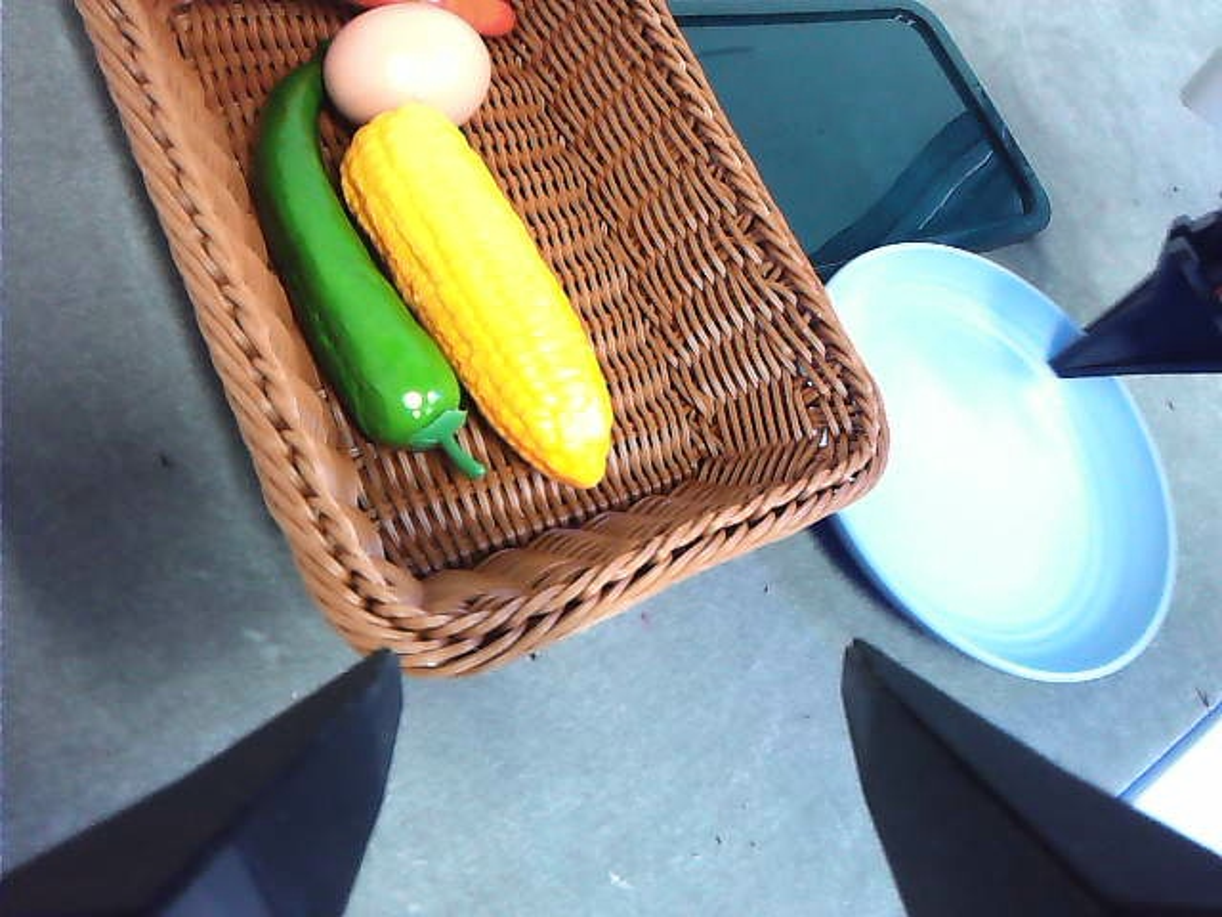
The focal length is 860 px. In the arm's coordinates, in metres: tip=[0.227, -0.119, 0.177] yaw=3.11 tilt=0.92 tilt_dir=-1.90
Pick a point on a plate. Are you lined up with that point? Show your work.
Plate: at (1016, 526)
Going straight down, the gripper lands at: (434, 817)
Offset right in the image ≈ 0.253 m
Offset up in the image ≈ 0.132 m
Image right, in the arm's axes = (cos(yaw), sin(yaw)) = (cos(3.11), sin(3.11)) = (-1.000, 0.032)
Image up, in the arm's axes = (-sin(yaw), cos(yaw)) = (-0.032, -1.000)
Move = offset right × image right + offset up × image up = 0.253 × (-1.000, 0.032) + 0.132 × (-0.032, -1.000) = (-0.257, -0.124) m
Goal = tip + move = (0.227, -0.119) + (-0.257, -0.124) = (-0.030, -0.243) m
Distance to move = √((-0.257)² + (-0.124)²) = 0.285 m
Lined up (within 0.02 m)? 0.285 ≥ 0.02, so no
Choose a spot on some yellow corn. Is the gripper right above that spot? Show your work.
Yellow corn: at (455, 247)
Going straight down, the gripper lands at: (434, 817)
Offset right in the image ≈ -0.021 m, after correcting for the viewing angle (in raw pixels, the point is right of the landing spot)
Offset up in the image ≈ 0.157 m
Image right, in the arm's axes = (cos(yaw), sin(yaw)) = (cos(3.11), sin(3.11)) = (-1.000, 0.032)
Image up, in the arm's axes = (-sin(yaw), cos(yaw)) = (-0.032, -1.000)
Move = offset right × image right + offset up × image up = -0.021 × (-1.000, 0.032) + 0.157 × (-0.032, -1.000) = (0.016, -0.158) m
Goal = tip + move = (0.227, -0.119) + (0.016, -0.158) = (0.243, -0.277) m
Distance to move = √(0.016² + (-0.158)²) = 0.159 m
Lined up (within 0.02 m)? 0.159 ≥ 0.02, so no
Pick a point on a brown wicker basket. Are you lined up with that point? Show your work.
Brown wicker basket: at (749, 411)
Going straight down, the gripper lands at: (434, 817)
Offset right in the image ≈ 0.099 m
Offset up in the image ≈ 0.141 m
Image right, in the arm's axes = (cos(yaw), sin(yaw)) = (cos(3.11), sin(3.11)) = (-1.000, 0.032)
Image up, in the arm's axes = (-sin(yaw), cos(yaw)) = (-0.032, -1.000)
Move = offset right × image right + offset up × image up = 0.099 × (-1.000, 0.032) + 0.141 × (-0.032, -1.000) = (-0.104, -0.138) m
Goal = tip + move = (0.227, -0.119) + (-0.104, -0.138) = (0.123, -0.257) m
Distance to move = √((-0.104)² + (-0.138)²) = 0.173 m
Lined up (within 0.02 m)? 0.173 ≥ 0.02, so no
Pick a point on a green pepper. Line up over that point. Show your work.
Green pepper: at (392, 377)
Going straight down, the gripper lands at: (434, 817)
Offset right in the image ≈ -0.033 m
Offset up in the image ≈ 0.117 m
Image right, in the arm's axes = (cos(yaw), sin(yaw)) = (cos(3.11), sin(3.11)) = (-1.000, 0.032)
Image up, in the arm's axes = (-sin(yaw), cos(yaw)) = (-0.032, -1.000)
Move = offset right × image right + offset up × image up = -0.033 × (-1.000, 0.032) + 0.117 × (-0.032, -1.000) = (0.029, -0.118) m
Goal = tip + move = (0.227, -0.119) + (0.029, -0.118) = (0.256, -0.237) m
Distance to move = √(0.029² + (-0.118)²) = 0.122 m
Lined up already (within 0.02 m)? 0.122 ≥ 0.02, so no
